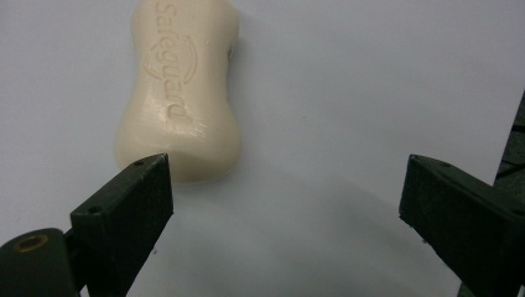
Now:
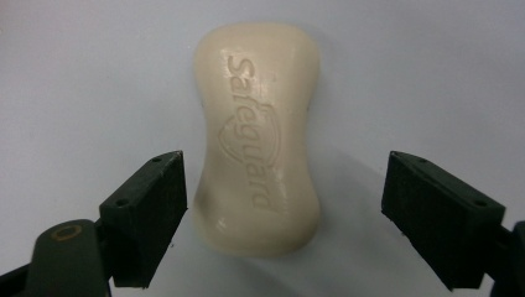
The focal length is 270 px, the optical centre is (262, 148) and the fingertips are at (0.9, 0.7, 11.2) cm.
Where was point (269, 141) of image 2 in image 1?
[186, 62]
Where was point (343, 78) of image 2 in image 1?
[266, 47]
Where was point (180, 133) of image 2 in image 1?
[118, 91]
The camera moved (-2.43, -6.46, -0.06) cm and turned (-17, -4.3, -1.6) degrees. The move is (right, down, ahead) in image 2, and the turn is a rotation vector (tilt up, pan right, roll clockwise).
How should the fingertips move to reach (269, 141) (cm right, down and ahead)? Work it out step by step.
In image 1: (186, 62)
Lens distortion: small
Without the rotation = (186, 62) rotated by (17, 4.3, 1.6) degrees = (201, -38)
Parallax in y = -38 - 141 = -179 px
Pixels from centre = -38 - 148 = -186 px
Depth = (focal length × move down - pixels from centre × move ahead) / parallax = (270 × (-6.46) - (-186) × (-0.06)) / (-179) = (-1744.2 - 11.16) / (-179) = -1755.36 / (-179) = 9.8 cm
Right of the camera = (x - centre x) × depth / focal length = (269 - 262) × 9.8 / 270 = 0.3 cm
Down from the camera = (y - centre y) × depth / focal length = (141 - 148) × 9.8 / 270 = -0.3 cm
Offset = (right, down, depth) - fingertips = (0.3, -0.3, 9.8) - (0.9, 0.7, 11.2) = (-0.6, -1.0, -1.4) cm
Would closing now pinch that exact spot? maybe
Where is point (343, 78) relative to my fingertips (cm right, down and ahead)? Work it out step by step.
In image 1: (266, 47)
Lens distortion: small
Without the rotation = (266, 47) rotated by (17, 4.3, 1.6) degrees = (294, -60)
Parallax in y = -60 - 78 = -138 px
Pixels from centre = -60 - 148 = -208 px
Depth = (focal length × move down - pixels from centre × move ahead) / parallax = (270 × (-6.46) - (-208) × (-0.06)) / (-138) = (-1744.2 - 12.48) / (-138) = -1756.68 / (-138) = 12.7 cm
Right of the camera = (x - centre x) × depth / focal length = (343 - 262) × 12.7 / 270 = 3.8 cm
Down from the camera = (y - centre y) × depth / focal length = (78 - 148) × 12.7 / 270 = -3.3 cm
Offset = (right, down, depth) - fingertips = (3.8, -3.3, 12.7) - (0.9, 0.7, 11.2) = (2.9, -4.0, 1.5) cm
Would closing now pinch that exact spot? no
